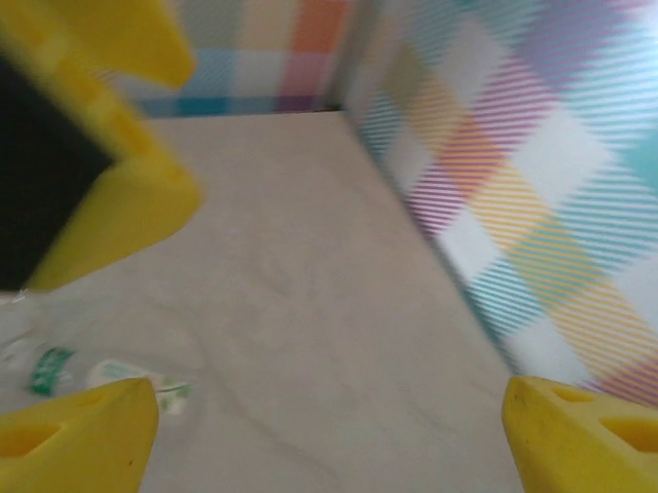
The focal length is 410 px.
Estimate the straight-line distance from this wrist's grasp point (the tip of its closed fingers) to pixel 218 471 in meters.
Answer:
0.331

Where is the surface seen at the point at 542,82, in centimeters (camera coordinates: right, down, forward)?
(24.1, -18.3, 44.1)

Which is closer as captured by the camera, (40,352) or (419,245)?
(40,352)

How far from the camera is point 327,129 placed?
69.4 centimetres

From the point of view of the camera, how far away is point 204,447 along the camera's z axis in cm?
36.9

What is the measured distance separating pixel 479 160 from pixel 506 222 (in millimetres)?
89

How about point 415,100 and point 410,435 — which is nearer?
point 410,435

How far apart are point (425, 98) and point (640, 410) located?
1.919 ft

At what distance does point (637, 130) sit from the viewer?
14.75 inches

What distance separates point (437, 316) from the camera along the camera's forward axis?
1.761ft

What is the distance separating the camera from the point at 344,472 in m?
0.393

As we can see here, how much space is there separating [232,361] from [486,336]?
1.120 feet

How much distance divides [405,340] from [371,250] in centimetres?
13.6

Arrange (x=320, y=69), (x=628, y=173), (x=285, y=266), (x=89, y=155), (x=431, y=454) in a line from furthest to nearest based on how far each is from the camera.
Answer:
1. (x=320, y=69)
2. (x=285, y=266)
3. (x=431, y=454)
4. (x=628, y=173)
5. (x=89, y=155)

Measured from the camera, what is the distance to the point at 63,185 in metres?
0.066

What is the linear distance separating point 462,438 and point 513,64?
17.05 inches

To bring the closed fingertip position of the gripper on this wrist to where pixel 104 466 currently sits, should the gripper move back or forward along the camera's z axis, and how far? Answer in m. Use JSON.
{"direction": "back", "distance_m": 0.019}

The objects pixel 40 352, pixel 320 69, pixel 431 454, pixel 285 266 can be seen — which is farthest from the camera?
pixel 320 69

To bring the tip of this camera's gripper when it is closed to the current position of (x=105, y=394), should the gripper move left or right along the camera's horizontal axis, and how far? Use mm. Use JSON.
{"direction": "left", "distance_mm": 46}

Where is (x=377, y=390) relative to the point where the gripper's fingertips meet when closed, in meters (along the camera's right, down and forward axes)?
(0.059, 0.125, 0.358)

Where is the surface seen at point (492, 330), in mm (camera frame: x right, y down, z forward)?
(236, 115, 563)

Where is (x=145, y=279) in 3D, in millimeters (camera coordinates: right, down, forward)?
(-197, 35, 443)

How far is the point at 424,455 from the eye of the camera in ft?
1.397

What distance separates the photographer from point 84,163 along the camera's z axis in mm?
64

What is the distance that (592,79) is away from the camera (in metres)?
0.399

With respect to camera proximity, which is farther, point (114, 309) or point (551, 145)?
point (551, 145)

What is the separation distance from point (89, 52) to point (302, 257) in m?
0.387
